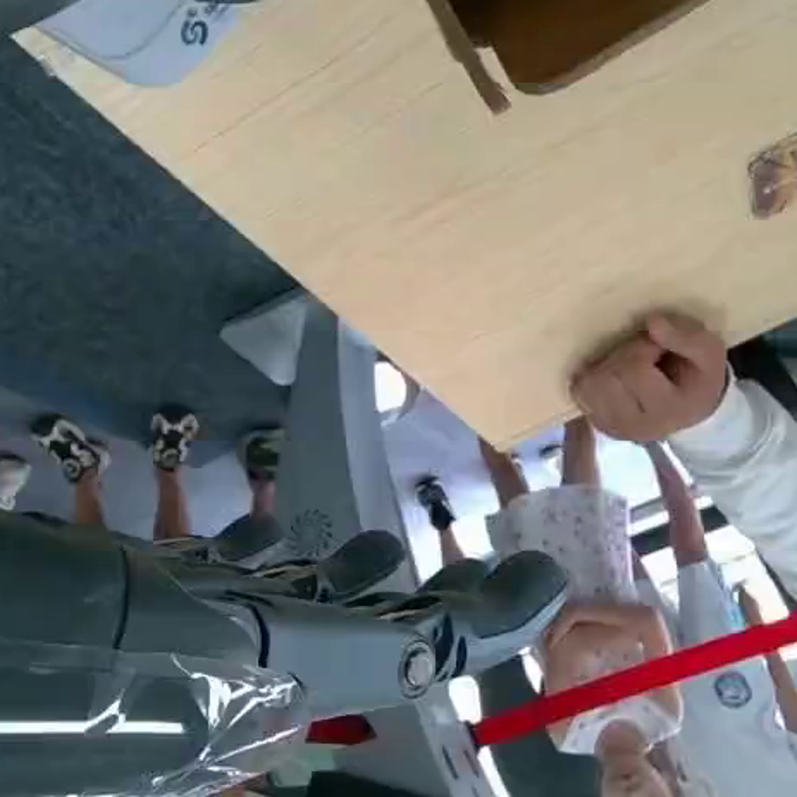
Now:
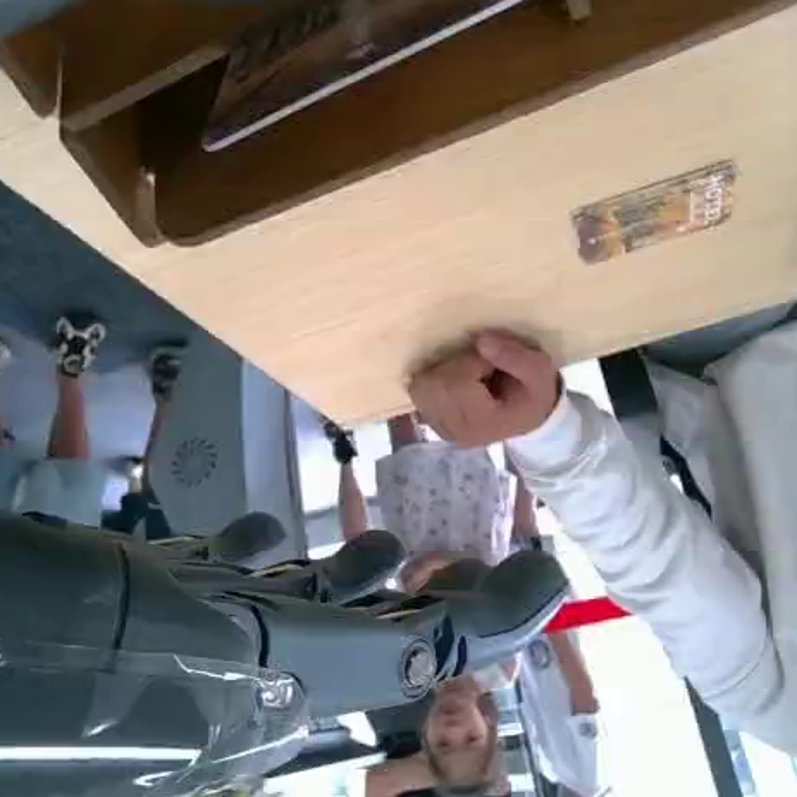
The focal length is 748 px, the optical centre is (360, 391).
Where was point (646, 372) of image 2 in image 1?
[785, 369]
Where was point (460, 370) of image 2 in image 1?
[631, 357]
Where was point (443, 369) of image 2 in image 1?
[608, 362]
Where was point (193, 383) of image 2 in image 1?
[298, 456]
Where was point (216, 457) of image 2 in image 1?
[331, 526]
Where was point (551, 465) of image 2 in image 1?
[728, 455]
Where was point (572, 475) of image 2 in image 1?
[751, 465]
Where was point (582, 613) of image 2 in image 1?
[739, 649]
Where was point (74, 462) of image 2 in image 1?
hidden
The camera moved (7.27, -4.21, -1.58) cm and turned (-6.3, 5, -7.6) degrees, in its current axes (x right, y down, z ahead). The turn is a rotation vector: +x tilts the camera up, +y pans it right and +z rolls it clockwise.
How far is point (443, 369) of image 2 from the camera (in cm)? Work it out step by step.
Match in image 1: (608, 362)
Lens distortion: small
With the camera's turn undone = (608, 362) rotated by (6.3, -5, 7.6) degrees = (546, 309)
Shift in x = 546 - 443 = 103 px
Pixels from centre = 546 - 360 = 186 px
Depth = (focal length × move right - pixels from centre × move ahead) / shift = (748 × 7.27 - 186 × (-1.58)) / 103 = (5437.96 - (-293.88)) / 103 = 5731.84 / 103 = 55.6 cm
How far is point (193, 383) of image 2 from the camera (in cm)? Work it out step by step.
Match in image 1: (298, 456)
Lens distortion: small
With the camera's turn undone = (298, 456) rotated by (6.3, -5, 7.6) degrees = (229, 361)
Shift in x = 229 - 193 = 36 px
Pixels from centre = 229 - 360 = -131 px
Depth = (focal length × move right - pixels from centre × move ahead) / shift = (748 × 7.27 - (-131) × (-1.58)) / 36 = (5437.96 - 206.98) / 36 = 5230.98 / 36 = 145.3 cm
